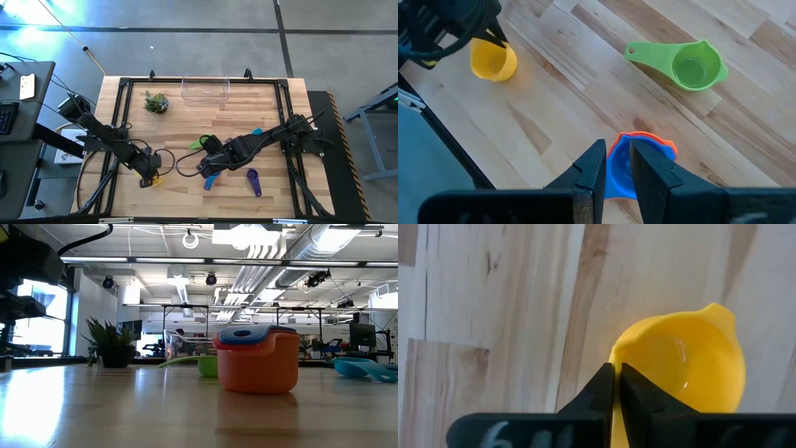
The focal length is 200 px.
- fingertips to the blue cup @ (620, 168) under 10 cm?
- No.
- fingertips to the green cup @ (690, 67) under 10 cm?
- No.
